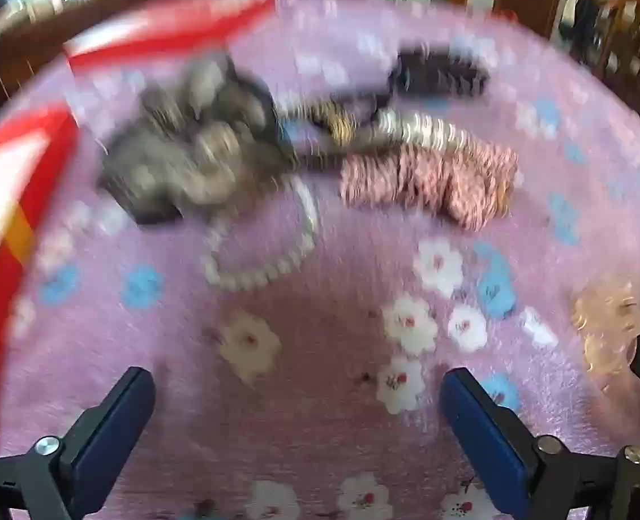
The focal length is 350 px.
(1) Depth check: which is nearer the camera, point (x=84, y=284) or point (x=449, y=482)?
Solution: point (x=449, y=482)
(2) Range to point (x=479, y=346)?
Solution: about 128 mm
(3) depth of point (x=539, y=396)
Solution: about 113 mm
(4) camera to point (x=292, y=361) distance pls
Solution: about 122 mm
(5) does point (x=187, y=260) sit further than 350 mm away from the lens
Reply YES or NO.
Solution: NO
(6) Please tell me the depth of point (x=106, y=381) as seen from the camera.
Solution: about 110 mm
(7) how far apart point (x=187, y=260) and point (x=539, y=396)
Solution: about 163 mm
